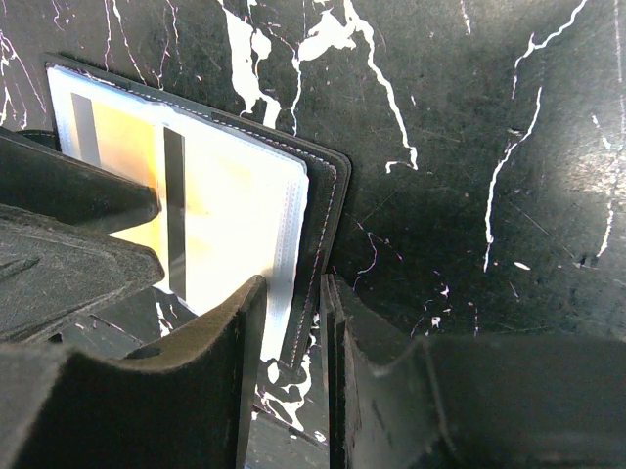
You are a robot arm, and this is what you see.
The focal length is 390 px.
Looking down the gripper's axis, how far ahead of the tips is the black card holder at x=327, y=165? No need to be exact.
2 centimeters.
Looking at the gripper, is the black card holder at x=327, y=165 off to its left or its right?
Right.
